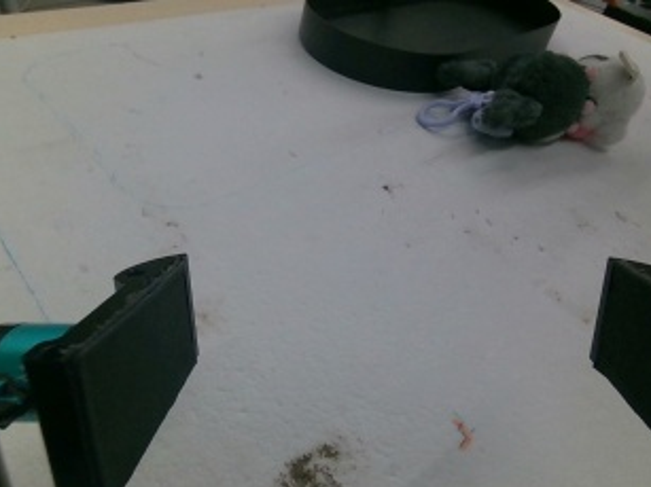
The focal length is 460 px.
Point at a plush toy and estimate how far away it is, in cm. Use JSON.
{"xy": [613, 75], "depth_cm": 29.9}
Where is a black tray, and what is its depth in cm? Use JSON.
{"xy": [393, 56], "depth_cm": 32.4}
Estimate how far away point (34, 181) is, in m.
0.217
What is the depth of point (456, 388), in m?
0.178
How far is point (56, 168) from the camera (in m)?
0.225
